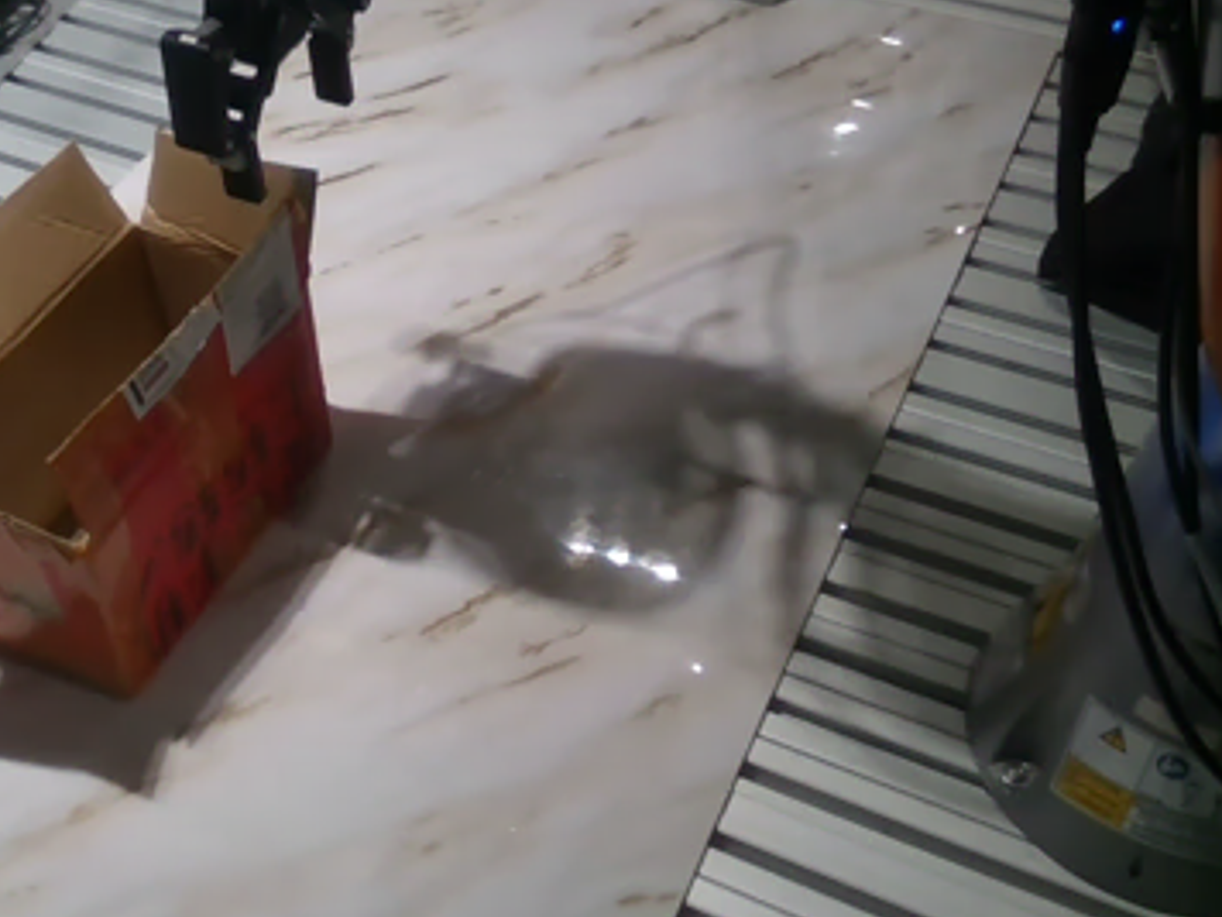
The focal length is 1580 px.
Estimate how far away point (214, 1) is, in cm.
73.5
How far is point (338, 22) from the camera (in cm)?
80.4
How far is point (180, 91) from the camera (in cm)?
73.9
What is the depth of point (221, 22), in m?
0.735
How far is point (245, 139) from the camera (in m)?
0.768
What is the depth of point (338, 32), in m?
0.819
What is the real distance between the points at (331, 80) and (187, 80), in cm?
12.9
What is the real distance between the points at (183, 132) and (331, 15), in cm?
10.3
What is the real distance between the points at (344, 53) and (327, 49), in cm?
1.1
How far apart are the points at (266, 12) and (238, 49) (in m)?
0.022
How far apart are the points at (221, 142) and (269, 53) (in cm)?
4.9
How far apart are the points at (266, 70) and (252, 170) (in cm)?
5.3
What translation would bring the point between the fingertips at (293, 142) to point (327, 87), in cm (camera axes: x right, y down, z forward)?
1.6, -3.4, 2.1
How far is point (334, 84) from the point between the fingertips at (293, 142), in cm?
4.4
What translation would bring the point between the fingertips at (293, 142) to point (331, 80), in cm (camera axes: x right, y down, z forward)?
1.8, -3.7, 1.6
